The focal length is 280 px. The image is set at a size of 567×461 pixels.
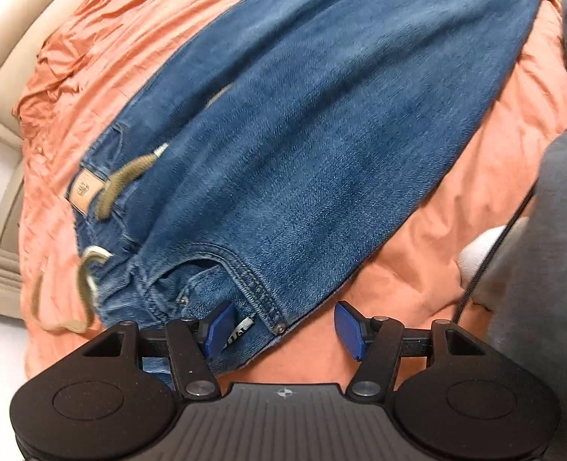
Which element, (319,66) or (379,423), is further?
(319,66)

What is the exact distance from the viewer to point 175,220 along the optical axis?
6.84 inches

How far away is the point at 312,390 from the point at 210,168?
0.152 m

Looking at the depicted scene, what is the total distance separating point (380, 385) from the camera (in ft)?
0.194

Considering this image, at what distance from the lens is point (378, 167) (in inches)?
6.21

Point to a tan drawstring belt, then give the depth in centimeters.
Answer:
[120, 184], 21.9 centimeters

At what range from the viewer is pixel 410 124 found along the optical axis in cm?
16.2

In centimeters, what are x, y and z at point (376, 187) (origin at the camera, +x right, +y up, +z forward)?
(5.4, 2.5, 15.5)

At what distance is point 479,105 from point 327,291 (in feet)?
0.569

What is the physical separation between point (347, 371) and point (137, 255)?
6.13 inches

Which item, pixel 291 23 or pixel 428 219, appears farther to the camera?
pixel 291 23

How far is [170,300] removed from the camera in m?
0.156

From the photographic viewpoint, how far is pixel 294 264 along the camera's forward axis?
14.9 cm

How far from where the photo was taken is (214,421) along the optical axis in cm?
4.8

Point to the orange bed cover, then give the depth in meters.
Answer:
(452, 221), 0.138 meters

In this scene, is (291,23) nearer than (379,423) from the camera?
No

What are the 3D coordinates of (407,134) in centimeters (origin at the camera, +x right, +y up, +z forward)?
(7.9, 6.2, 16.1)

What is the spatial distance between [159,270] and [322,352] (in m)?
0.110

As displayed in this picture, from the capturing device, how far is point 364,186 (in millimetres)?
156
